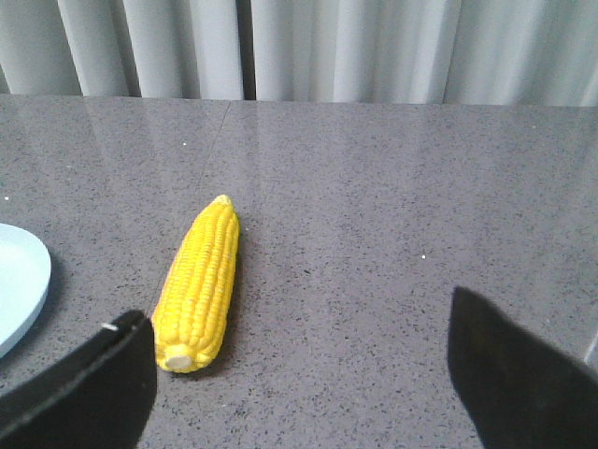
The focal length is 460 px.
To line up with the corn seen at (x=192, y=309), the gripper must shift left.
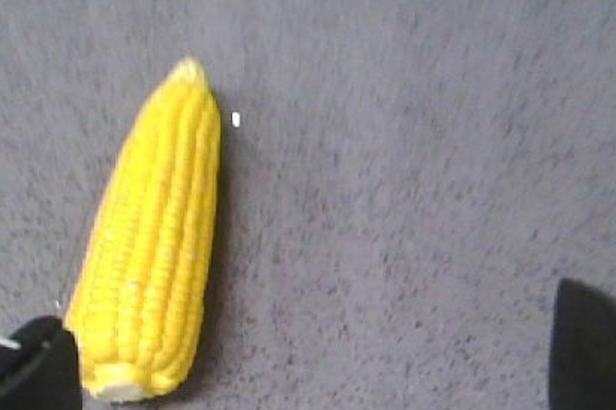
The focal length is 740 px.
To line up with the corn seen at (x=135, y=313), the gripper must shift left.
